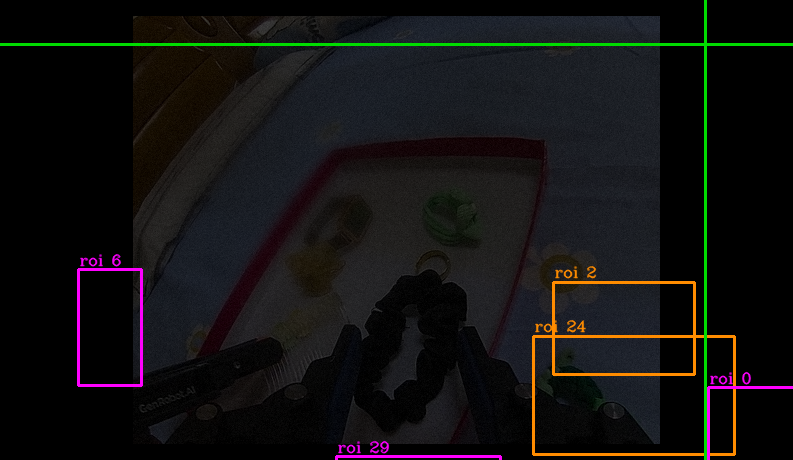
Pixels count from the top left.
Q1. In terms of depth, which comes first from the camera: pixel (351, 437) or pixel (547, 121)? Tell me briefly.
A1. I'd say pixel (351, 437).

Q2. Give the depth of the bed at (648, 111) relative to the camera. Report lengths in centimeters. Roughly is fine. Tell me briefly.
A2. 18 centimetres.

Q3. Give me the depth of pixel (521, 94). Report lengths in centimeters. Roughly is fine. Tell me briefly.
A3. I'd estimate 27 centimetres.

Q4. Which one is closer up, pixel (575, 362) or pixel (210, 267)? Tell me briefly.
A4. It looks like pixel (575, 362) is nearer.

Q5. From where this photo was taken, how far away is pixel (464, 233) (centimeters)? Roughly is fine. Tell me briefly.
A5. That's 19 centimetres.

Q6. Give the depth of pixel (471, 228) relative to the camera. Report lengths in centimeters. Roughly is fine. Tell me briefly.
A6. That's 19 centimetres.

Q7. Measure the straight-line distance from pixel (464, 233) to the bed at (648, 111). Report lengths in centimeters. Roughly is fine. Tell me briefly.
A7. That's roughly 20 centimetres.

